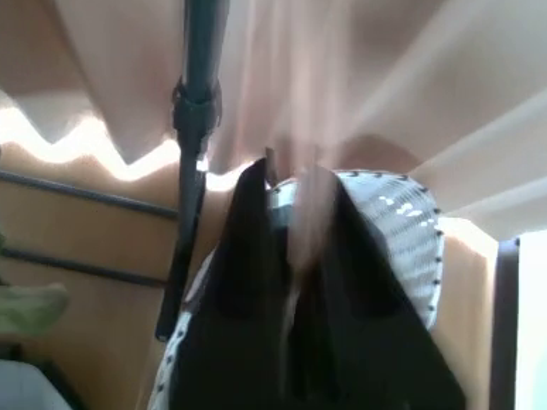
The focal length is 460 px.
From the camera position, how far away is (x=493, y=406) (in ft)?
3.529

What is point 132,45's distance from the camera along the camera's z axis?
1.973ft

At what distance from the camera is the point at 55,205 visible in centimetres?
95.8

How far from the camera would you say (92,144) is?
979mm

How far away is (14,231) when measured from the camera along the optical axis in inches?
36.80

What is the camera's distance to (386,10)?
1.643 ft

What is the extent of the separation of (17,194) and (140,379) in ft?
1.529

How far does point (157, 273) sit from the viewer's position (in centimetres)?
99.5

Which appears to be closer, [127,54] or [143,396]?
[127,54]

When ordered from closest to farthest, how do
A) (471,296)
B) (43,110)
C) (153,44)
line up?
(153,44), (43,110), (471,296)

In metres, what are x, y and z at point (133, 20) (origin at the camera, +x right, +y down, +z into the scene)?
(-0.172, -0.226, 0.550)

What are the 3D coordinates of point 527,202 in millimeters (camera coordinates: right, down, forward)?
(516, -5, 957)

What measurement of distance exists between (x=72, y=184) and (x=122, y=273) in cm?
21.8

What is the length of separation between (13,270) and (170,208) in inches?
13.54

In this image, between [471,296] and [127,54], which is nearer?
[127,54]

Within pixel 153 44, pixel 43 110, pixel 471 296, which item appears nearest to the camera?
pixel 153 44

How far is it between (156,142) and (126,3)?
1.575 feet

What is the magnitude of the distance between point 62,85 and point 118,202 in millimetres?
291

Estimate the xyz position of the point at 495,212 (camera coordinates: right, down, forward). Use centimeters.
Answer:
(49.1, 1.7, 104.4)

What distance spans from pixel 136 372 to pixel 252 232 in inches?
37.90

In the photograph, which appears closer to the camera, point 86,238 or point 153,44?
point 153,44

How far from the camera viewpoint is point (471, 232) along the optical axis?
1.208 m

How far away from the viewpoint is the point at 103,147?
98.5 centimetres
